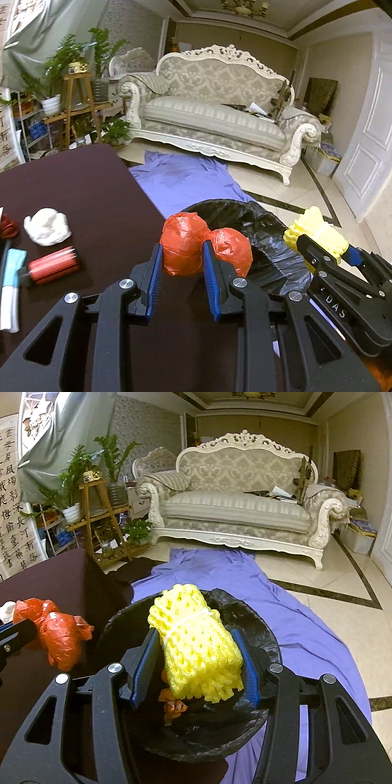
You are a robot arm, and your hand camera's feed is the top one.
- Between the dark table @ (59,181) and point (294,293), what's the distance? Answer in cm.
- 31.2 centimeters
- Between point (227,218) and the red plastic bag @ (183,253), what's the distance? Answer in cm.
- 27.8 centimeters
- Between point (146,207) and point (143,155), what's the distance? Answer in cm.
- 145.7 centimeters
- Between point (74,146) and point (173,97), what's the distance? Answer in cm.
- 97.3 centimeters
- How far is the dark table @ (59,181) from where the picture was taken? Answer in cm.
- 23.0 centimeters
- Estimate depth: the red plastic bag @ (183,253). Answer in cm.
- 11.3 centimeters
